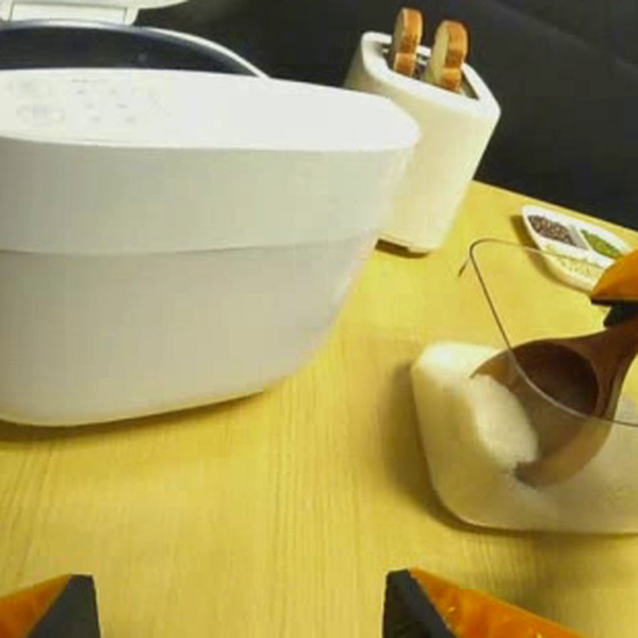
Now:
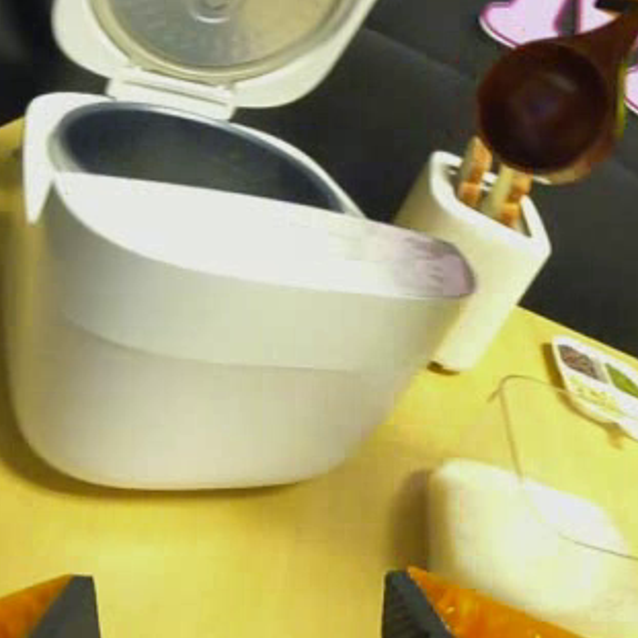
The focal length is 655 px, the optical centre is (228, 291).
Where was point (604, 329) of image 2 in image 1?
[573, 198]
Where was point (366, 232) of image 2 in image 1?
[281, 91]
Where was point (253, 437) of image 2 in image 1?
[202, 345]
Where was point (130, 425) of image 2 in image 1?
[60, 350]
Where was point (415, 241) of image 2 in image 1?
[339, 95]
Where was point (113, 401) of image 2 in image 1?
[36, 324]
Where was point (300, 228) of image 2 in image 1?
[205, 93]
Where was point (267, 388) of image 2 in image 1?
[202, 283]
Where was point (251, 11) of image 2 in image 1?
out of view
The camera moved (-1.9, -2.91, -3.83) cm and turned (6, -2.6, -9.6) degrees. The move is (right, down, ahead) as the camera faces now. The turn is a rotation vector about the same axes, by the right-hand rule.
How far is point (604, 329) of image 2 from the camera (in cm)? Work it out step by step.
In image 1: (573, 198)
Lens distortion: too large to triangulate
Depth by eye ≈ 90.9 cm
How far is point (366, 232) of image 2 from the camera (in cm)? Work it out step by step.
In image 1: (281, 91)
Lens distortion: too large to triangulate
Depth by eye ≈ 32.7 cm
